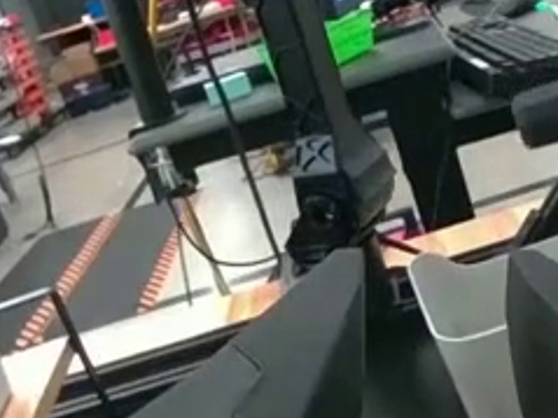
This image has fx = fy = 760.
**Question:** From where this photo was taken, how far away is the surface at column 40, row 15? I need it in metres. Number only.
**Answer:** 5.128

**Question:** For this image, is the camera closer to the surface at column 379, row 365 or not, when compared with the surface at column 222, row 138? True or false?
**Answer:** true

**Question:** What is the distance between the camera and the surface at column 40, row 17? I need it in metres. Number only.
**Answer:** 5.131

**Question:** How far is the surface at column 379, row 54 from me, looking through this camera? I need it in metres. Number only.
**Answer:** 1.023

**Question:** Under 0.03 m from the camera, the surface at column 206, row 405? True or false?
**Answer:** false

